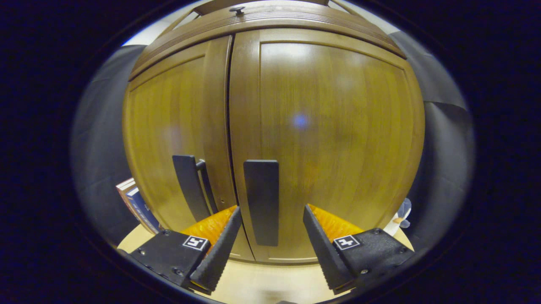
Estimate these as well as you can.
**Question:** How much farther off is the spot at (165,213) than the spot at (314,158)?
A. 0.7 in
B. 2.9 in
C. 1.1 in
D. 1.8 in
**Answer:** B. 2.9 in

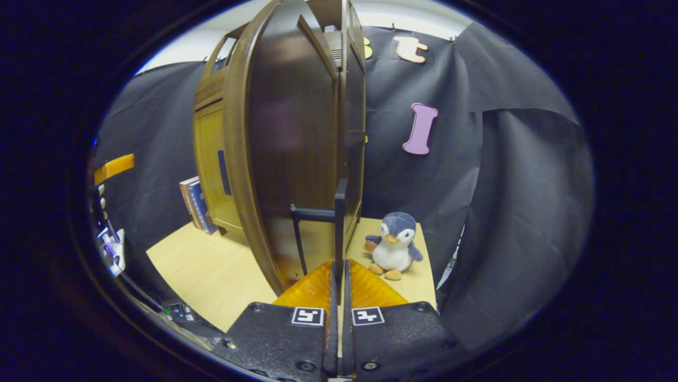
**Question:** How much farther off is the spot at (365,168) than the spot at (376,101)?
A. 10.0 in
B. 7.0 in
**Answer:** B. 7.0 in

